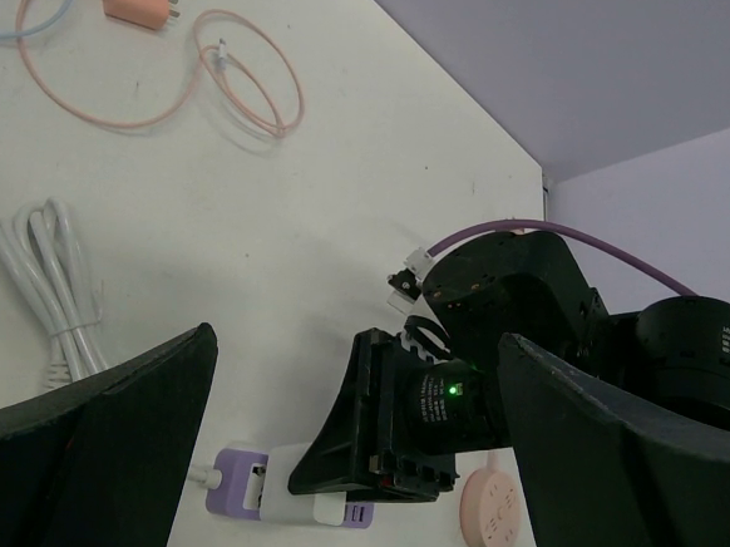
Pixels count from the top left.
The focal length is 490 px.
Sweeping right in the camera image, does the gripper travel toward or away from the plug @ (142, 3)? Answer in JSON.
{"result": "away from"}
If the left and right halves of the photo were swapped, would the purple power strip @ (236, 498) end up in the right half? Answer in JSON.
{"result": "yes"}
